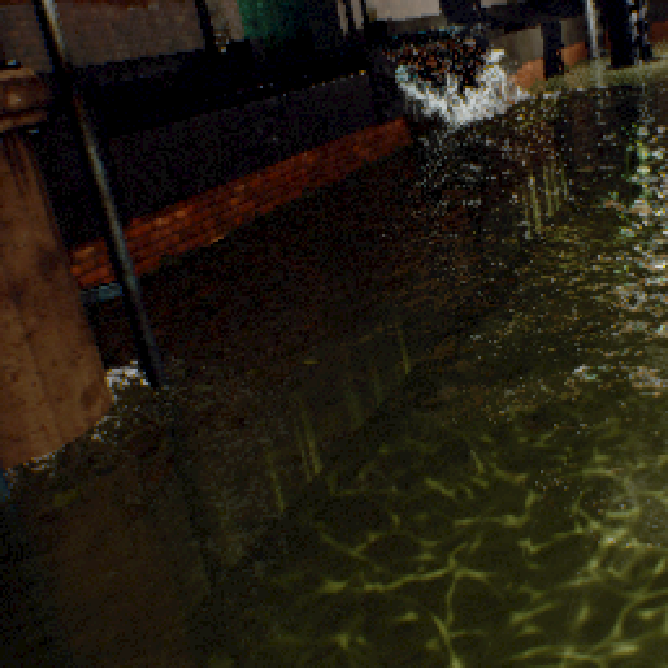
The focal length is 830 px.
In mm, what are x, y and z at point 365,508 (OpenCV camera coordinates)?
(407, 1970, 9680)

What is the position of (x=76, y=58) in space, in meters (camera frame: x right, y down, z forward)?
(-2.92, -3.21, 9.82)

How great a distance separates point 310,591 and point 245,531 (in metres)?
0.88

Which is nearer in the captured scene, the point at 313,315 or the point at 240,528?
the point at 240,528

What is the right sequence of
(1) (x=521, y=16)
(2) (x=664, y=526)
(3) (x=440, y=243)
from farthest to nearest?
(1) (x=521, y=16) > (3) (x=440, y=243) > (2) (x=664, y=526)

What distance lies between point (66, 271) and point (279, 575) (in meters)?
5.18

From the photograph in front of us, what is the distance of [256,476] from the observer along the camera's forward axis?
8849mm

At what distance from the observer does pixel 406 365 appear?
39.4 feet

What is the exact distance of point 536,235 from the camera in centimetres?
1768

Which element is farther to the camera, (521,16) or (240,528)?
(521,16)

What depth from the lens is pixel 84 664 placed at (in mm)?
4418

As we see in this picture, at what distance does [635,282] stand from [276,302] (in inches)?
374

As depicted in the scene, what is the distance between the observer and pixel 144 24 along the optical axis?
35.3ft

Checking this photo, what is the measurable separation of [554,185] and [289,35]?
7.19 meters

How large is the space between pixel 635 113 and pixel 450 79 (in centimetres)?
674

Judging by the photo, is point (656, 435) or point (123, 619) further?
point (656, 435)

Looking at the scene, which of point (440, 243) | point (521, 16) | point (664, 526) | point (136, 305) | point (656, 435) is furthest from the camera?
point (521, 16)

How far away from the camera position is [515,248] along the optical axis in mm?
16569

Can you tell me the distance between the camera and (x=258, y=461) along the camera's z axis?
8.89m

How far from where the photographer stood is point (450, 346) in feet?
42.5

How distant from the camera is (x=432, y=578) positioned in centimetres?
876

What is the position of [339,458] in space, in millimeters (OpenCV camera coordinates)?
(113, 1464, 10092)

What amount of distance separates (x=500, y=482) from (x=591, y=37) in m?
16.8
